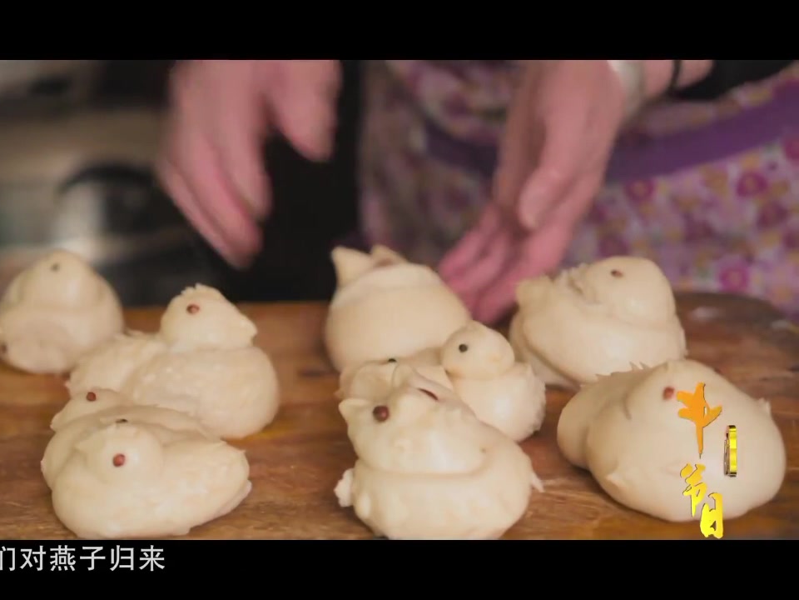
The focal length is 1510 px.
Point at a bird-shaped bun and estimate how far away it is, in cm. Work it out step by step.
Location: (596, 320)
Edge pixels: (510, 335), (674, 307)
Apparent span = sqrt((674 - 510)^2 + (335 - 307)^2) = 166 px
Actual span: about 9.3 cm
Distance = focal length * actual span / apparent span = 1510 * 9.3 / 166 = 84.6 cm
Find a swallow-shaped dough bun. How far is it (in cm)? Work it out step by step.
Location: (667, 441)
Edge pixels: (558, 420), (786, 462)
Apparent span = sqrt((786 - 558)^2 + (462 - 420)^2) = 232 px
Actual span: about 11.3 cm
Distance = focal length * actual span / apparent span = 1510 * 11.3 / 232 = 73.5 cm
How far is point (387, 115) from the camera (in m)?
1.035
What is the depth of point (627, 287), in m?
0.835
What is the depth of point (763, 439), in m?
0.733
